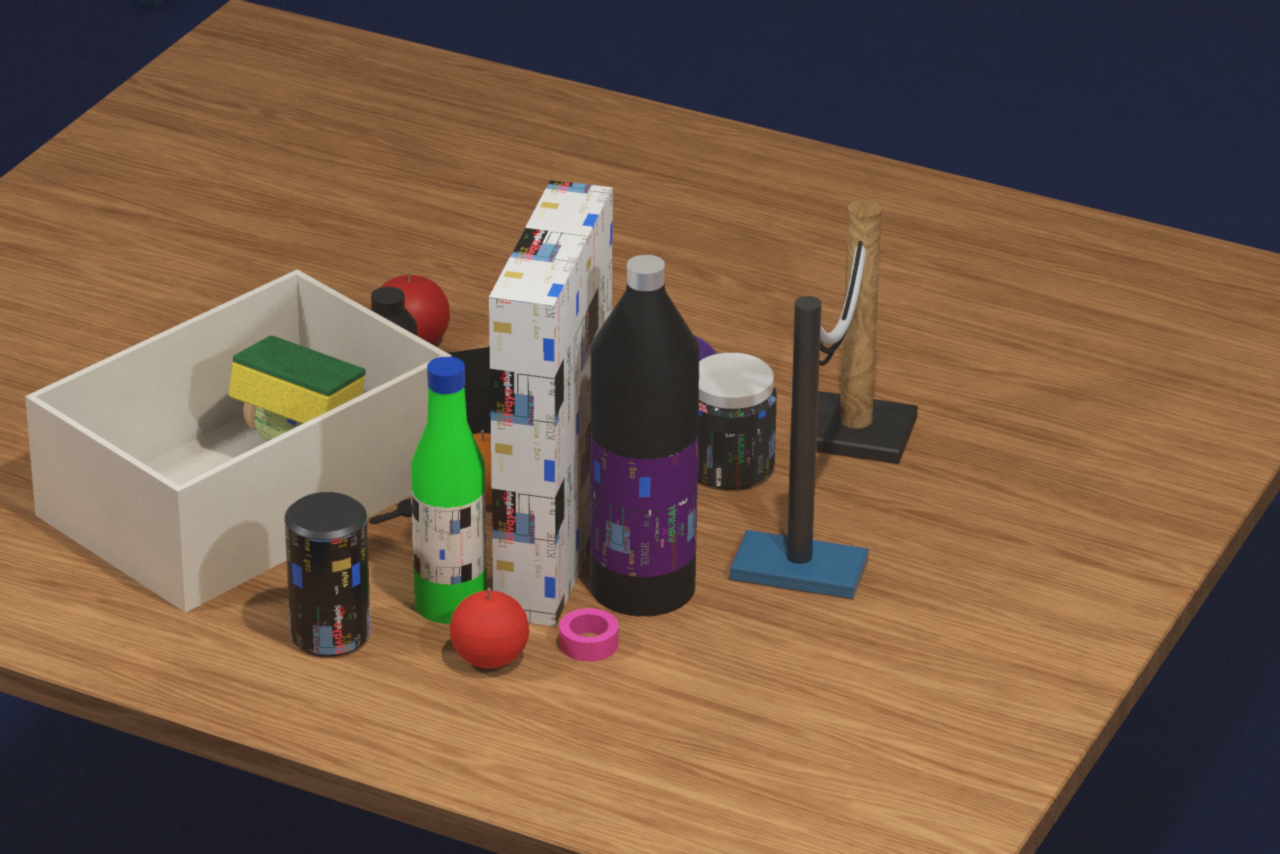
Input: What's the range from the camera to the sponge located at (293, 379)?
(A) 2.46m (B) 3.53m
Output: B
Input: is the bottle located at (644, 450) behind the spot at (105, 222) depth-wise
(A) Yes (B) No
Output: B
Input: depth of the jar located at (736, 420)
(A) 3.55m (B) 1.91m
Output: A
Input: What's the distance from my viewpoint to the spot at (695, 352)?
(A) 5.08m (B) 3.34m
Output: B
